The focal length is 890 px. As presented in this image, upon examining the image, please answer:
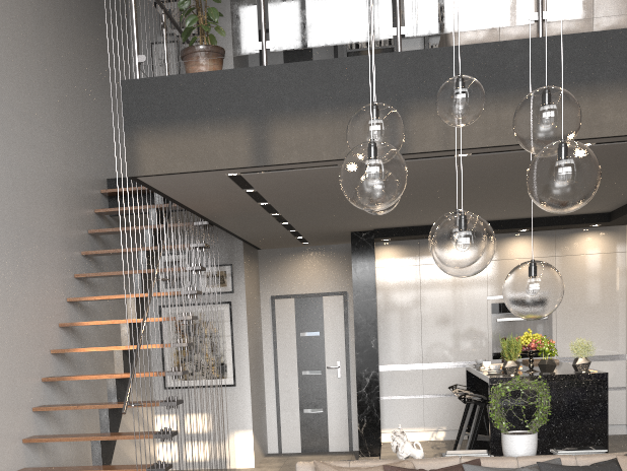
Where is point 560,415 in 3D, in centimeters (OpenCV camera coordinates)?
(196, 141, 705)

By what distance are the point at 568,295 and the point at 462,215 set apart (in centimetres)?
721

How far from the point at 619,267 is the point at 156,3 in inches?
247

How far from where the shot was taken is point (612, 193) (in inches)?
327

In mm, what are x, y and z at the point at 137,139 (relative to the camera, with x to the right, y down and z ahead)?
(-1132, -603, 5914)

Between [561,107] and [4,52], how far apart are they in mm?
4992

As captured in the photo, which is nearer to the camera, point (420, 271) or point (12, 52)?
point (12, 52)

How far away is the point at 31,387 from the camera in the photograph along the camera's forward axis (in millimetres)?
6830

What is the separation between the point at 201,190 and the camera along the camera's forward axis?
6627 millimetres

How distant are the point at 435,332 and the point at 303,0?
5.22m

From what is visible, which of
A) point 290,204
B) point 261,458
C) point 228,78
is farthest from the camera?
point 261,458

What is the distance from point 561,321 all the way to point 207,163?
5722 millimetres

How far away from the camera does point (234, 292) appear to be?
1042 centimetres

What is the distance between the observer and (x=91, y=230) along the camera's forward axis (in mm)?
8595

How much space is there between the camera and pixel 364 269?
10118mm

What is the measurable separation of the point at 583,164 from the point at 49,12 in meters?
6.24

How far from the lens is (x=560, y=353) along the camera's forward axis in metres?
10.2

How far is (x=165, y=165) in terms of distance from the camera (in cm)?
588

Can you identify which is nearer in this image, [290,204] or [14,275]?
[14,275]

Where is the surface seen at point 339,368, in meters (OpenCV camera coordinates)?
(0.34, 1.68, 11.39)

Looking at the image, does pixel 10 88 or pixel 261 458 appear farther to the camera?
pixel 261 458

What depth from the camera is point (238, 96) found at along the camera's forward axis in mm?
5882

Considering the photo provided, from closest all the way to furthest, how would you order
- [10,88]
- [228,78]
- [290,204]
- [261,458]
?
[228,78] < [10,88] < [290,204] < [261,458]
